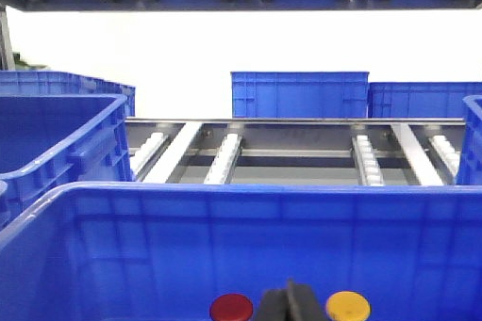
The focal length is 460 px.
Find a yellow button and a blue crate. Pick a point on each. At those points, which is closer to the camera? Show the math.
Yellow button: pixel (347, 307), depth ≈ 40.8 cm
Blue crate: pixel (263, 95), depth ≈ 149.0 cm
Comparison: 40.8 < 149.0
Closer to the camera: yellow button
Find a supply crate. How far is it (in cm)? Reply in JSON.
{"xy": [87, 150], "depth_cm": 59.2}
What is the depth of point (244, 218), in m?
0.445
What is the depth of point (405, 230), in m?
0.443
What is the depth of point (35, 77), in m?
1.478
